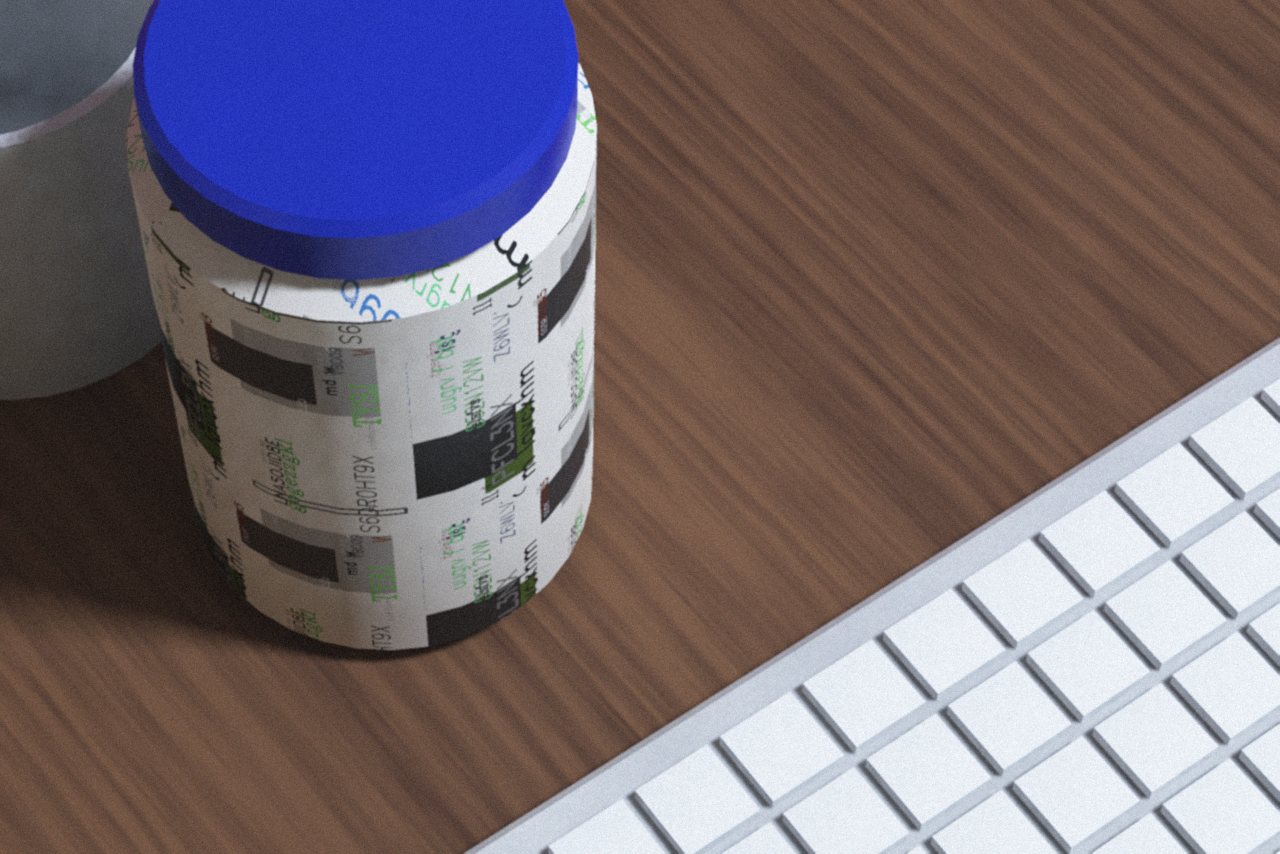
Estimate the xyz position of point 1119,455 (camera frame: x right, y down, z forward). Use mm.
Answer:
(93, 6, 594)

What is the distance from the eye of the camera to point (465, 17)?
497 millimetres

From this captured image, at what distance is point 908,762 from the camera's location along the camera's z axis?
0.55 m

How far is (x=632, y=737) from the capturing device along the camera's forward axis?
574 millimetres

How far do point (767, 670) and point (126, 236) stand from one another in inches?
5.87

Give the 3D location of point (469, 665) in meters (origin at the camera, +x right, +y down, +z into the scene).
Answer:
(-0.032, 0.045, 0.582)

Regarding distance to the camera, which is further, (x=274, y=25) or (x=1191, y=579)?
(x=1191, y=579)

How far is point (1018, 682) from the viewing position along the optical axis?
1.847 ft

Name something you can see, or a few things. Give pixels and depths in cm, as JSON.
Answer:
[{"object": "jar", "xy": [374, 299], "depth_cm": 48.7}]

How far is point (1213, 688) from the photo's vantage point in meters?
0.56

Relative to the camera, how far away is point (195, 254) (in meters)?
0.49

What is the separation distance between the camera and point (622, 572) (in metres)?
0.59

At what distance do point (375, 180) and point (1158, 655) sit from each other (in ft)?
0.60

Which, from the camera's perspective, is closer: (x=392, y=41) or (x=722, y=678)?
(x=392, y=41)

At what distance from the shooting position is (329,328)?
49.0cm

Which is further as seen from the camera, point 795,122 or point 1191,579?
point 795,122

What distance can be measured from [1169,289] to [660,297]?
106 mm

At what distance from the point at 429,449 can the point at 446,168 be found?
0.06m
